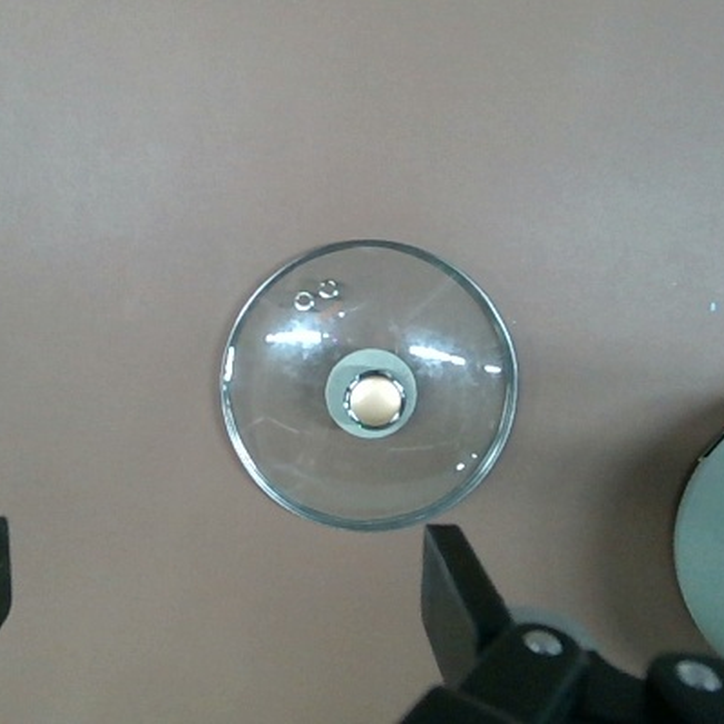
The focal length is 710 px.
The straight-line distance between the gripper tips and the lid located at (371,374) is 0.373 meters.
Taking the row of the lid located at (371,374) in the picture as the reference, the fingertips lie below it.
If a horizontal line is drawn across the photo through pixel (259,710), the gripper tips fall above it.
